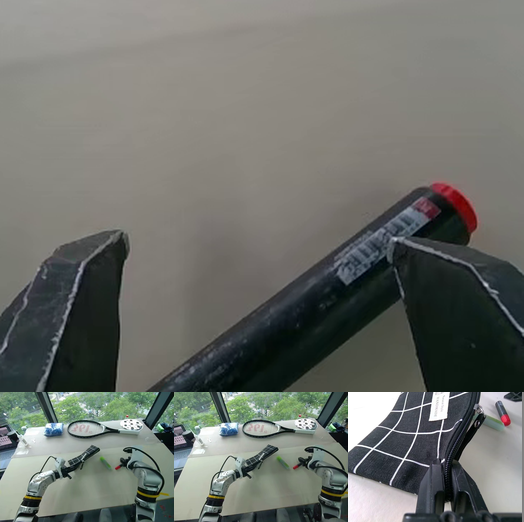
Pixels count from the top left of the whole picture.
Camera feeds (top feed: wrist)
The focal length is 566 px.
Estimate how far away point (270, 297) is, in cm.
12.5
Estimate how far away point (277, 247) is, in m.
0.128
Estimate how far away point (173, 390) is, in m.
0.113
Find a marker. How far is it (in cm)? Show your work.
Location: (296, 331)
Edge pixels: (261, 305), (309, 369)
Span in the image = √((309 - 261)² + (369 - 305)²) = 80 px
Actual span ≈ 1.6 cm
Distance = focal length · actual span / span in the image = 566 · 1.6 / 80 = 11.3 cm
